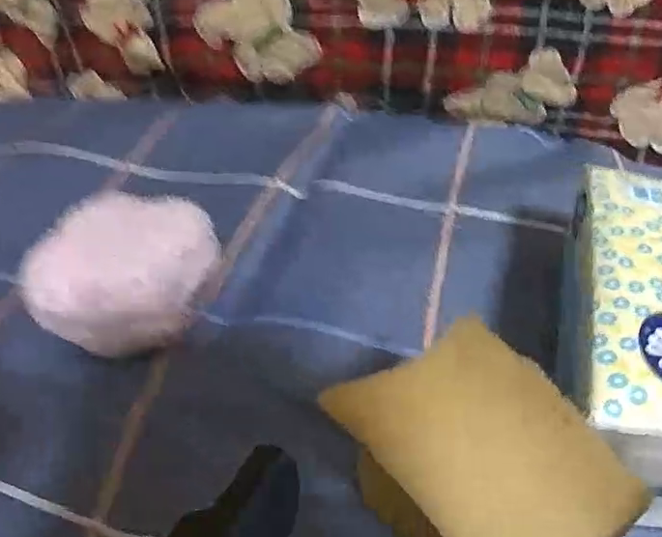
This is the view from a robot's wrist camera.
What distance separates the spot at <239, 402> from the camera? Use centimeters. Maybe 19.0 cm.
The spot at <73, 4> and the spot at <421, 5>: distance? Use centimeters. approx 23.1 cm
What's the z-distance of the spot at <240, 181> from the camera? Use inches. 11.7 in.
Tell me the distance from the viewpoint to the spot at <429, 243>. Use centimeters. Estimated at 25.5 cm.
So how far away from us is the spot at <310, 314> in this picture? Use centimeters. About 22.2 cm.
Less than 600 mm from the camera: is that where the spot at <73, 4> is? yes
